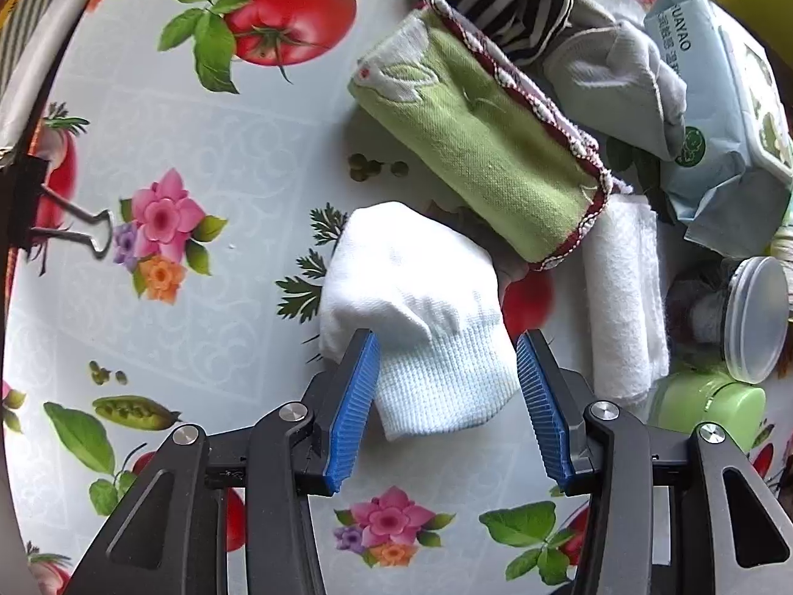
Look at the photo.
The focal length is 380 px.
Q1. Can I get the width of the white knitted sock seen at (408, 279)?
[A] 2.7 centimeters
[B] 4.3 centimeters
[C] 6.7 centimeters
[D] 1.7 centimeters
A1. C

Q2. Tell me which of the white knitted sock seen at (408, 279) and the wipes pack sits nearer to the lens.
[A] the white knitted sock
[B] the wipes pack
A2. A

